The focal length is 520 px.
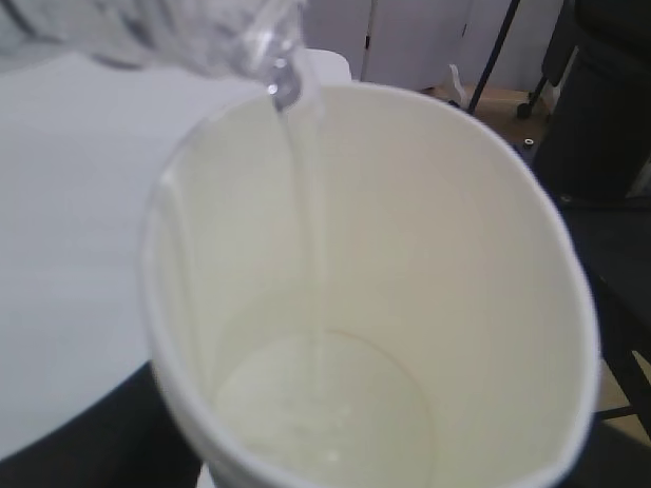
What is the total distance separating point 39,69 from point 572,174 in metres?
0.47

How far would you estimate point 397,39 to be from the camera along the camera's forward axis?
6.007ft

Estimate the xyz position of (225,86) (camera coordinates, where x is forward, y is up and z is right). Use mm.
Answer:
(503, 154, -98)

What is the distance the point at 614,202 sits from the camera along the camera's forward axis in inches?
14.60

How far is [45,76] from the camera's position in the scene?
0.48 metres

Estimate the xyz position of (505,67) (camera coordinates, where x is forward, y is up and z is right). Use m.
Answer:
(2.101, 0.715, 0.732)

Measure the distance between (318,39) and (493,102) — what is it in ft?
2.89

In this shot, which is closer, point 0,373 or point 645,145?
point 0,373

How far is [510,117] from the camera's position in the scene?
6.995 feet

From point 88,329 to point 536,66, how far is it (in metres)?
2.22

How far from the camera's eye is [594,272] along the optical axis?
32.7cm

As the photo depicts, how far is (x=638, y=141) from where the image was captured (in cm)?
33.3

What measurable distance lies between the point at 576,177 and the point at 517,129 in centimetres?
185.2

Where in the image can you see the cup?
[438, 264]

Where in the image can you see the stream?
[299, 189]

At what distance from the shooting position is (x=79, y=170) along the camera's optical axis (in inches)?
15.13

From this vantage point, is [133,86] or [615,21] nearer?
[615,21]

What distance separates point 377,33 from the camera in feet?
5.82

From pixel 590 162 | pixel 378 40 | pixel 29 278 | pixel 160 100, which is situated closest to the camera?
pixel 29 278
